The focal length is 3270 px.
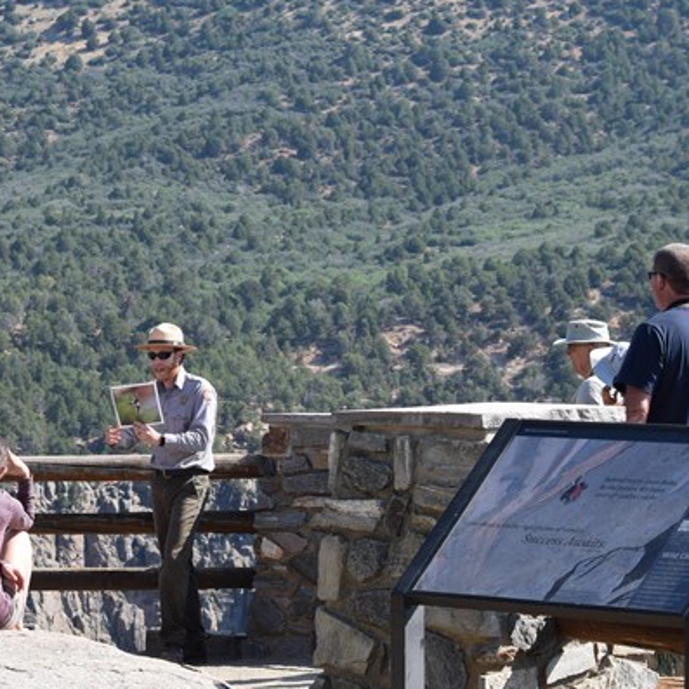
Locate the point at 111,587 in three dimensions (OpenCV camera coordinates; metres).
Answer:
(-1.26, 1.32, 17.72)

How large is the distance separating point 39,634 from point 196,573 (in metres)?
4.50

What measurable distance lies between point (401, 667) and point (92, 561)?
43014 mm

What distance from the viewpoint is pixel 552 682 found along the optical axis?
8454 mm

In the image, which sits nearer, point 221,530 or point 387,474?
point 387,474

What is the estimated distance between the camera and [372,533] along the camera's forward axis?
346 inches

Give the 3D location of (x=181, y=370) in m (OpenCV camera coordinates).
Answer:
(-0.79, 0.13, 15.84)

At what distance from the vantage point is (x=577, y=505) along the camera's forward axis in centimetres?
726

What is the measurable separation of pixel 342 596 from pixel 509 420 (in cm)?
128

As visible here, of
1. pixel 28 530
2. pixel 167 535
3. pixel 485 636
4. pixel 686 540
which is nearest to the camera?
pixel 686 540

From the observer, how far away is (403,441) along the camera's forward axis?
871cm

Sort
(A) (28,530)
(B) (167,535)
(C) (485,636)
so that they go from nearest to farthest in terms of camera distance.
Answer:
(C) (485,636) < (A) (28,530) < (B) (167,535)

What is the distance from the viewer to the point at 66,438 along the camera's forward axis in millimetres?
72345

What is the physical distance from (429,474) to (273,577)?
925 cm

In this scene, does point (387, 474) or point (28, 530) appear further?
point (28, 530)

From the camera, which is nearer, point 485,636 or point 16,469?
point 485,636

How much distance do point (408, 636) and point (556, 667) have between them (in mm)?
985

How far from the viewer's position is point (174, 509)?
1574 centimetres

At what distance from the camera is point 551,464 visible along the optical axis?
24.6ft

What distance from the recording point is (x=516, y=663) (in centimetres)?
833

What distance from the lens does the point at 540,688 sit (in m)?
8.44

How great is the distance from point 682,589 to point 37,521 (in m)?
10.9

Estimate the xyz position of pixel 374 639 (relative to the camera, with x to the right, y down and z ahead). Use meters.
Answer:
(0.08, 0.79, 8.71)
